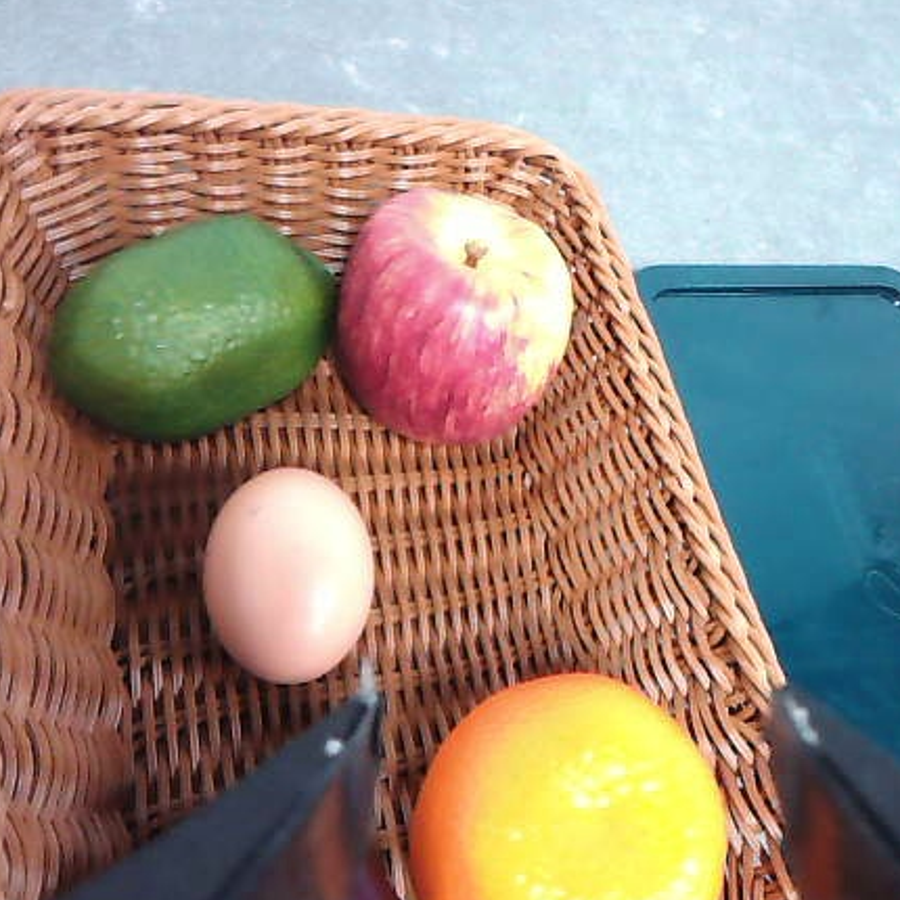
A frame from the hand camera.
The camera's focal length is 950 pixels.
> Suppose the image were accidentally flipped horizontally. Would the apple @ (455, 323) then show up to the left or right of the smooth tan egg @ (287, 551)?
left
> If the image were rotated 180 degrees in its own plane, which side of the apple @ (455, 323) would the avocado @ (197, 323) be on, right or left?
right
